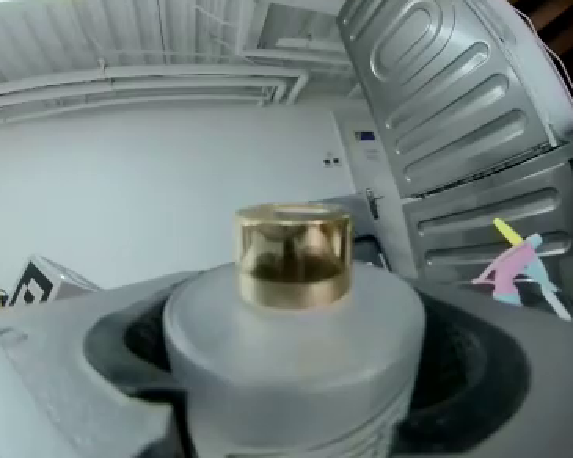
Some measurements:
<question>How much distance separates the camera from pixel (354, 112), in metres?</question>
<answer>around 2.57 metres</answer>
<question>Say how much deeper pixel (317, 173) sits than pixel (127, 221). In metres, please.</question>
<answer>around 0.55 metres</answer>
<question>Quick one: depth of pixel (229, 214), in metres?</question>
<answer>around 2.01 metres</answer>
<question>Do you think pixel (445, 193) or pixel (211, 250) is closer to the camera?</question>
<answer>pixel (445, 193)</answer>
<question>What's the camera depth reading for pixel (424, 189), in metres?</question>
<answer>around 0.64 metres</answer>
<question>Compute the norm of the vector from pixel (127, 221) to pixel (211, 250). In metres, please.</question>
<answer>around 0.71 metres</answer>
